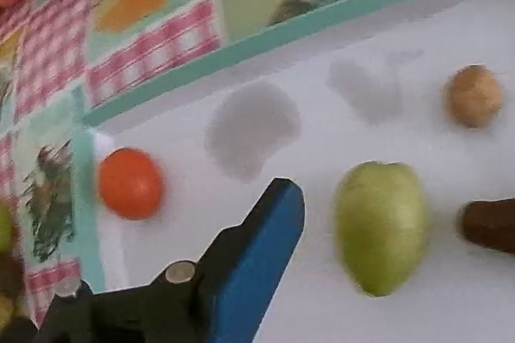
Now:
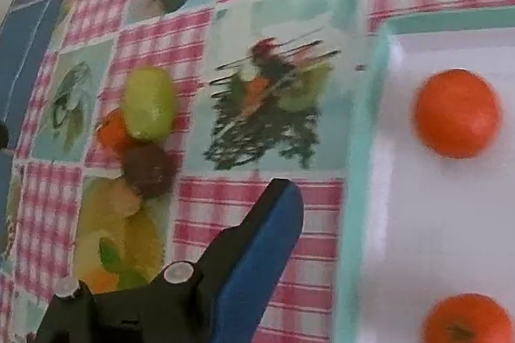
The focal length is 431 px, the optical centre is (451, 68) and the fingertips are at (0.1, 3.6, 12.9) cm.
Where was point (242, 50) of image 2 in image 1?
[33, 161]
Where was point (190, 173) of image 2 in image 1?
[30, 270]
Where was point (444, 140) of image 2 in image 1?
[126, 209]
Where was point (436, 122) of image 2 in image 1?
[112, 197]
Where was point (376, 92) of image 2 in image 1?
[89, 180]
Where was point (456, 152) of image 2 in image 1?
[139, 215]
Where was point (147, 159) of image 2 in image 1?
[2, 269]
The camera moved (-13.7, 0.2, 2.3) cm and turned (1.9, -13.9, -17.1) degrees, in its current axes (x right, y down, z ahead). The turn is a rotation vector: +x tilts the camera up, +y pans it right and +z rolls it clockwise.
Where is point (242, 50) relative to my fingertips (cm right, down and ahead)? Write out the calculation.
In image 1: (33, 161)
Lens distortion: too large to triangulate
Depth by eye: about 25.3 cm
Right of the camera: about -13.4 cm
Down from the camera: about -1.2 cm
From the fingertips = (right, down, depth) - fingertips = (-13.4, -1.2, 25.3) - (0.1, 3.6, 12.9) = (-13.5, -4.8, 12.4) cm
Would closing now pinch that exact spot? no
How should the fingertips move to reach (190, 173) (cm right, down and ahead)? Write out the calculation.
In image 1: (30, 270)
Lens distortion: too large to triangulate
Depth by eye: about 22.0 cm
Right of the camera: about -15.7 cm
Down from the camera: about 6.3 cm
From the fingertips = (right, down, depth) - fingertips = (-15.7, 6.3, 22.0) - (0.1, 3.6, 12.9) = (-15.8, 2.7, 9.1) cm
Would closing now pinch that exact spot? no
